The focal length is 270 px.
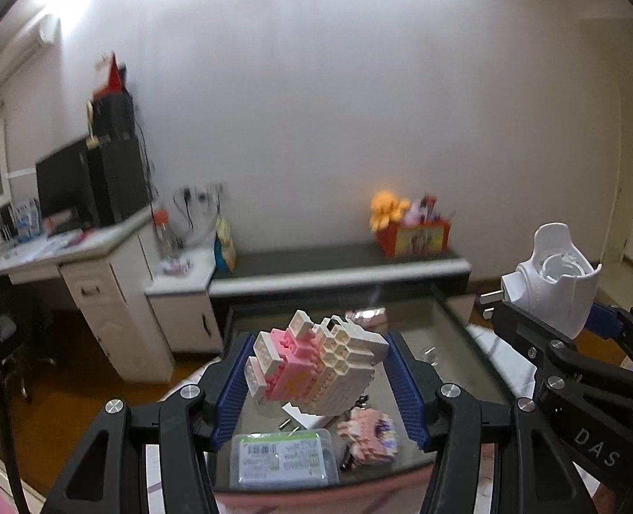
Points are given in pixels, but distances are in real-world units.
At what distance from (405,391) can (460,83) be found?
153.3cm

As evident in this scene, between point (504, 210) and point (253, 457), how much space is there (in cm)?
176.2

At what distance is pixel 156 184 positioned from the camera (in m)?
1.14

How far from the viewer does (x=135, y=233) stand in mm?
938

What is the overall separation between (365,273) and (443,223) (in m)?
0.45

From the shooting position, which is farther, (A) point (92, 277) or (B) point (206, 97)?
(B) point (206, 97)

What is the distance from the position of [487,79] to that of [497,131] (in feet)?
1.02

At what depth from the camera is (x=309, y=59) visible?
3.226ft

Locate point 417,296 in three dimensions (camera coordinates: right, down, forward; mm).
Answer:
(137, 53, 350)

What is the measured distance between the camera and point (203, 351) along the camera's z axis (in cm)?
112.7

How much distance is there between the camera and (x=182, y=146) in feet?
3.57

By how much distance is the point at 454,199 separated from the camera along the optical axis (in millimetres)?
1327

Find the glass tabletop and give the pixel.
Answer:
[461, 357]

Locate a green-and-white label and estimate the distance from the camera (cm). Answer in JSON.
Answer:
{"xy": [283, 459], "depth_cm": 17.1}

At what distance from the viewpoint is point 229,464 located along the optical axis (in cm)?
16.4

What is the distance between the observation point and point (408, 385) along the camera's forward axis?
74 mm

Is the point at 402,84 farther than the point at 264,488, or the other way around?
the point at 402,84

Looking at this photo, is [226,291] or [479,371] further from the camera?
[226,291]

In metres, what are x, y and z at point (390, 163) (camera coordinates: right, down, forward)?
(0.354, -0.448, 1.223)
